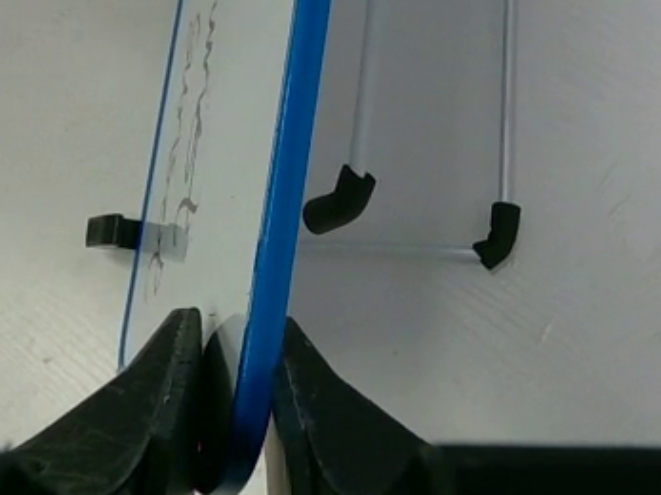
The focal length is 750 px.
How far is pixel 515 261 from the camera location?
30.1 centimetres

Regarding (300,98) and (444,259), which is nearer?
(300,98)

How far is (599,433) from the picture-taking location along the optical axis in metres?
0.29

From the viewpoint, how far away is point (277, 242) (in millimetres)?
115

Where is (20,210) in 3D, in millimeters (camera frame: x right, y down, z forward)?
(-150, -18, 346)

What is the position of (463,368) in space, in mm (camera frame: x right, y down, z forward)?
(50, 46, 299)

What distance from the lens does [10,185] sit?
35.0cm

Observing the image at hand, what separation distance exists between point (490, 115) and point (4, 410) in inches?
9.86

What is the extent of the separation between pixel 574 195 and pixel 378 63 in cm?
9.6

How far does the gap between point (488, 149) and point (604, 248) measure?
58 millimetres

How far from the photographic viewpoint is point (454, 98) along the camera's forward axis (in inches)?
12.42

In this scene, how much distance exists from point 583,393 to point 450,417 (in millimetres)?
49

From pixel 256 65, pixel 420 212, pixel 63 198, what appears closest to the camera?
pixel 256 65

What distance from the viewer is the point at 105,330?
329mm

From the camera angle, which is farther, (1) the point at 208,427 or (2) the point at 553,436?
(2) the point at 553,436

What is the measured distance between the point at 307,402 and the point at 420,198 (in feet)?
0.73

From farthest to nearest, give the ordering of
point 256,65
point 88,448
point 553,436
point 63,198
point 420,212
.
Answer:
point 63,198, point 420,212, point 553,436, point 256,65, point 88,448

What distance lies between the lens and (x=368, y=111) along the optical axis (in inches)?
12.45

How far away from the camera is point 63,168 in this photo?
34.5cm

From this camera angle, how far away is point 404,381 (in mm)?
302

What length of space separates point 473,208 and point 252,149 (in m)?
0.18

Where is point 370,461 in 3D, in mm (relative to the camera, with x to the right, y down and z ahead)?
(4, 21, 77)

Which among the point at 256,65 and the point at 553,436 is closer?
the point at 256,65
